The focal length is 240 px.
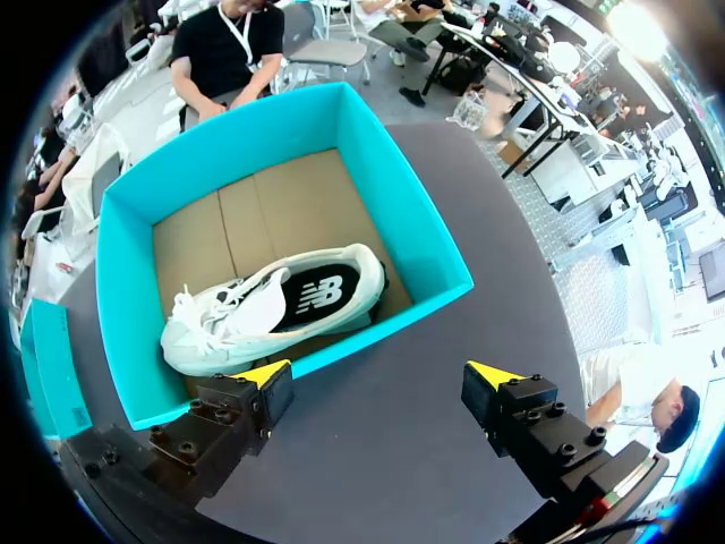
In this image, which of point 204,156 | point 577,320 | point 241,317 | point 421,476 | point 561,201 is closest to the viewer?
point 241,317

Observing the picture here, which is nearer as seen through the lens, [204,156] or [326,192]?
[204,156]

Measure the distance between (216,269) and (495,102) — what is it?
2.908m

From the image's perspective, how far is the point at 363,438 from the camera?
0.273 m

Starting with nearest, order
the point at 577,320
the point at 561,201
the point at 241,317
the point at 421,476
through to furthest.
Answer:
the point at 241,317
the point at 421,476
the point at 577,320
the point at 561,201

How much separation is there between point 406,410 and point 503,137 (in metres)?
2.292

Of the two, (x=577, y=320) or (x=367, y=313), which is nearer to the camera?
(x=367, y=313)

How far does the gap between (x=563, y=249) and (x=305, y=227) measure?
6.559 ft

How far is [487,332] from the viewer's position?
34.4 cm

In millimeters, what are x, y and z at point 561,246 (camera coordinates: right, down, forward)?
(1471, -262, 1507)

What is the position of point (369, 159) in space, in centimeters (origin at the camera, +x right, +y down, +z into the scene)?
(-1.2, -14.9, 27.1)

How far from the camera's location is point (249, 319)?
0.188 m

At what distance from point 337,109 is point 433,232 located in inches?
9.12

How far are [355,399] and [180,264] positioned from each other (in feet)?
1.050

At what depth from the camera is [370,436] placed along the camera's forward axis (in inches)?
10.83

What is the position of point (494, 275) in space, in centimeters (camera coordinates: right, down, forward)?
(19.5, -0.5, 37.1)

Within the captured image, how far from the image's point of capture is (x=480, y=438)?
302 millimetres

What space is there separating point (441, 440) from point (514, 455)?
1.002 feet

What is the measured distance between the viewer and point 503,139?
1.667 m

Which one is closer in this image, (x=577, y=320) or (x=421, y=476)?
(x=421, y=476)

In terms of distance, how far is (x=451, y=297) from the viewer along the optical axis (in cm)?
19.3

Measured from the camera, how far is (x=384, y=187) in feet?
0.884

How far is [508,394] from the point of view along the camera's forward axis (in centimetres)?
6.7
